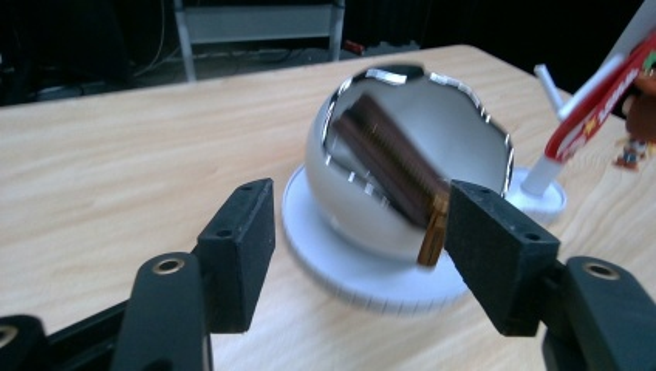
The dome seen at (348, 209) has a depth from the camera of 7.5 inches.
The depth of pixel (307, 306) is 8.6 inches.
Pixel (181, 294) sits 2.3 inches from the camera.
